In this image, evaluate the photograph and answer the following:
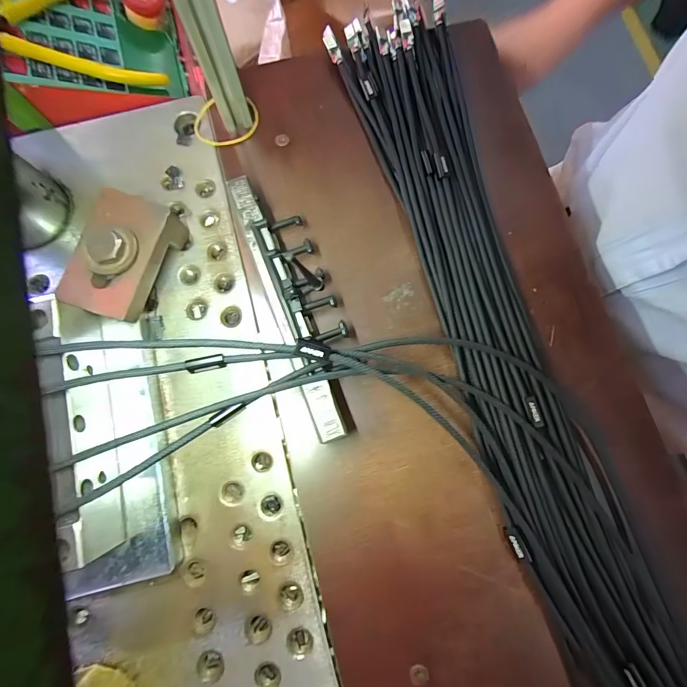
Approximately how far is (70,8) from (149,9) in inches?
2.56

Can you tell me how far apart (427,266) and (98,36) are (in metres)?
0.368

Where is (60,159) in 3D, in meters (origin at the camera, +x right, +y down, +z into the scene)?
(-0.206, -0.134, 0.249)

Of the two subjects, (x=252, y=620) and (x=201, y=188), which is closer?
(x=252, y=620)

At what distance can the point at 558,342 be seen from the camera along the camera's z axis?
22.5cm

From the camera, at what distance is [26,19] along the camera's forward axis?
0.938 ft

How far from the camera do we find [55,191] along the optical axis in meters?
0.232

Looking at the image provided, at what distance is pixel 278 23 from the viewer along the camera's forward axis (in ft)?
1.668

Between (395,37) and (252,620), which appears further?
(395,37)

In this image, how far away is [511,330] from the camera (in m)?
0.221

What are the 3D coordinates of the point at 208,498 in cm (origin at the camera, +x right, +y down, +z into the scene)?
(-8.2, 9.3, 20.7)

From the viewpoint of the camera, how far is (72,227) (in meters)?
0.239

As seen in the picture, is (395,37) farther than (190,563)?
Yes

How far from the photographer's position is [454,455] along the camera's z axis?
21.2 cm

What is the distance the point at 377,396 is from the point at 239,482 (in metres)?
0.099

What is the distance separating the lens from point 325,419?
0.197 metres

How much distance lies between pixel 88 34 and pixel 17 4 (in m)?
0.048

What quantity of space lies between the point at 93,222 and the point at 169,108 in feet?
0.378

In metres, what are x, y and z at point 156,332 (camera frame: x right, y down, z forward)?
(-0.122, -0.007, 0.224)

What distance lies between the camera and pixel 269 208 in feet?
0.793

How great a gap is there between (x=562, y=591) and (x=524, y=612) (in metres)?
0.024
